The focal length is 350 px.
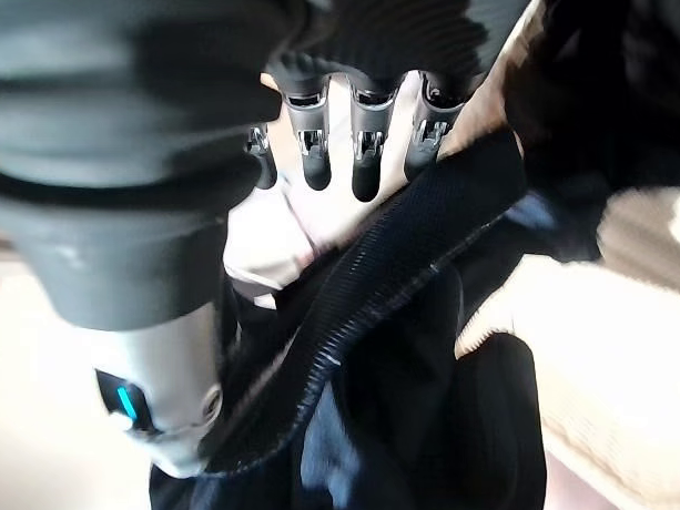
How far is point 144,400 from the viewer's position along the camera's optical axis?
73 mm

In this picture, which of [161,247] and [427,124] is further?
[427,124]

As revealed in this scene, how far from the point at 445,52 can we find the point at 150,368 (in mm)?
93

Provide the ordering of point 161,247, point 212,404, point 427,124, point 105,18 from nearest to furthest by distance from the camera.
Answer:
point 105,18
point 161,247
point 212,404
point 427,124

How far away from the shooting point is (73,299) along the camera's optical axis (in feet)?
0.193

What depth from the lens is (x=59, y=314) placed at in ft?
0.203

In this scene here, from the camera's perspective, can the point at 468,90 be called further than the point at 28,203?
Yes

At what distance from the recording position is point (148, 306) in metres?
0.063

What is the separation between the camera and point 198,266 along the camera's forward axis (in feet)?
0.211

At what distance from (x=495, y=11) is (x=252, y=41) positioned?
1.94 inches

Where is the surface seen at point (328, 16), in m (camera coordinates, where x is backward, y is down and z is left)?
(-0.062, -0.041, 0.002)

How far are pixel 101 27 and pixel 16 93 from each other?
0.045 ft

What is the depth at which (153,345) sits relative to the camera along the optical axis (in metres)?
0.068

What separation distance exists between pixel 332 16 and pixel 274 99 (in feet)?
0.058

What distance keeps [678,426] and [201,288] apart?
46.0 cm

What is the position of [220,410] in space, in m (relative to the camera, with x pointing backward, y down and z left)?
(-0.089, 0.041, 0.031)

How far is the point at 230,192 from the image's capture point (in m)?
0.060

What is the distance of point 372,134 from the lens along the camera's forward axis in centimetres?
13.7

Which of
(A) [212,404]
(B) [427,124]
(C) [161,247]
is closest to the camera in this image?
(C) [161,247]

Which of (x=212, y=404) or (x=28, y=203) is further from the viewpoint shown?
(x=212, y=404)

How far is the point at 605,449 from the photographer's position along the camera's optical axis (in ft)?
1.313

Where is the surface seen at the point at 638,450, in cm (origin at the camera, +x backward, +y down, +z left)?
(-37.3, 20.8, -31.6)
